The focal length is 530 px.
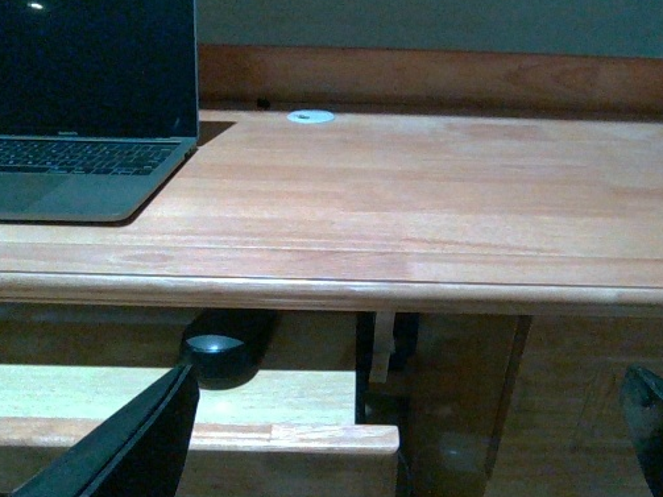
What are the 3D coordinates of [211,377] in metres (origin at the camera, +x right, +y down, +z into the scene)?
(-0.083, 0.089, 0.363)

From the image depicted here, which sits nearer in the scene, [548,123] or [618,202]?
[618,202]

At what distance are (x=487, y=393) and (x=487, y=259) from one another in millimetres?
126

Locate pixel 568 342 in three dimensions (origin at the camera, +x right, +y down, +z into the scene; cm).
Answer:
(16.8, 6.6, 36.2)

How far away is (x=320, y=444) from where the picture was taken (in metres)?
0.30

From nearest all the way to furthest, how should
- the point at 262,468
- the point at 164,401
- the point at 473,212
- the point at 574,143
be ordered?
the point at 164,401 < the point at 262,468 < the point at 473,212 < the point at 574,143

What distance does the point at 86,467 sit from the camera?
0.07m

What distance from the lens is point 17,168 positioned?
50.3 centimetres

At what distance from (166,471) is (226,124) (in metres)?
0.61

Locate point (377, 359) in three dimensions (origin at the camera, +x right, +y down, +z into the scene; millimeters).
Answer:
(35, 84, 394)

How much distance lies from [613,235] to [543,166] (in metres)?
0.16

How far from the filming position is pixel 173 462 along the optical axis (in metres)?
0.09

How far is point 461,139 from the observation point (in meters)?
0.62

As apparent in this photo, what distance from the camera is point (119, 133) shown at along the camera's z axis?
61.2 cm

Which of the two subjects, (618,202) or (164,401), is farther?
(618,202)

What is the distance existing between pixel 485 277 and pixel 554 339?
0.237ft

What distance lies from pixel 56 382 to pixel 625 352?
0.41 metres

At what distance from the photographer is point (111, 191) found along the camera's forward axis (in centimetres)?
45.4

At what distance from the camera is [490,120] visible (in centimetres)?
69.4

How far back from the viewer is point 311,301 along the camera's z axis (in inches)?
13.76

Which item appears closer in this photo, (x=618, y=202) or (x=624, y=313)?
(x=624, y=313)

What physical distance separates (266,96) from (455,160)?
34.9 centimetres

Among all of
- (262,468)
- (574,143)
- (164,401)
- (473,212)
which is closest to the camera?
(164,401)
